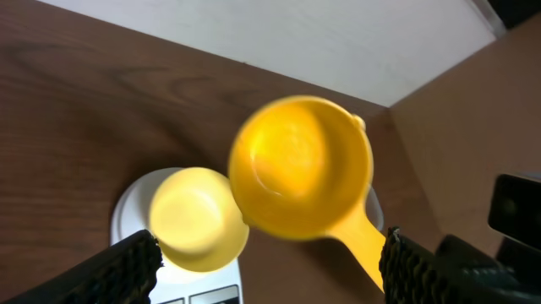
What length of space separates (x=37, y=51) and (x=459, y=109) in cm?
98.5

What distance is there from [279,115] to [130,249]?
8.4 centimetres

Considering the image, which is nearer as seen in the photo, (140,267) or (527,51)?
(140,267)

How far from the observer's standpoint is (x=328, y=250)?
1.698 feet

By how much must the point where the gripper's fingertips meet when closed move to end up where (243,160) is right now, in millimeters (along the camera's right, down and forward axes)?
(-14, -30, 40)

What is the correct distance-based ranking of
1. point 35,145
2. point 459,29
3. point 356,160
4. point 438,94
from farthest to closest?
point 438,94 → point 459,29 → point 35,145 → point 356,160

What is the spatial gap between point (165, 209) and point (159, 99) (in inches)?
7.51

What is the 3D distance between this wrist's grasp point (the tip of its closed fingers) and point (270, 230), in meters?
0.03

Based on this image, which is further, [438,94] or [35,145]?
[438,94]

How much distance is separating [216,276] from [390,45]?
64.2 cm

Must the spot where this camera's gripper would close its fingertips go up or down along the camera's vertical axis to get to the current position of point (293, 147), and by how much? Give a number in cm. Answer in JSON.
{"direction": "up", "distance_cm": 3.6}

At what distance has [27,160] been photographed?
0.976 ft

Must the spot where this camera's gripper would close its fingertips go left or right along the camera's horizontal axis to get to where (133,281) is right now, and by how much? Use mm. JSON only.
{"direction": "left", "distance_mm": 42}

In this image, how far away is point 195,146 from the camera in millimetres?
436

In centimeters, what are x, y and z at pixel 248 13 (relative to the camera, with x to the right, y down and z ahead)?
(-4.4, -24.7, 48.4)

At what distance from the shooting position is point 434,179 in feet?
2.85

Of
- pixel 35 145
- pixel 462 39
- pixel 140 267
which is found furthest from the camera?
pixel 462 39

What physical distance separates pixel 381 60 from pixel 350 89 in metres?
0.13

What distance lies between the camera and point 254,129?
13.3 cm

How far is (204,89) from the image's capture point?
19.53 inches

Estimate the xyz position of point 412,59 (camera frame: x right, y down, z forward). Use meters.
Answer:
(0.388, -0.258, 0.756)

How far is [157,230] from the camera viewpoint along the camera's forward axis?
31.1 cm

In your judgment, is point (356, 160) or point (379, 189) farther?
point (379, 189)

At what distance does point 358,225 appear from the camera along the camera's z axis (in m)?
0.13

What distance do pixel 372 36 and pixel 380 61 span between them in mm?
117

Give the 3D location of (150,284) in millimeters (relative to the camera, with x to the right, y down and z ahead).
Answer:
(-43, 46, 95)

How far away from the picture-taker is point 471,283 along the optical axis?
0.207 feet
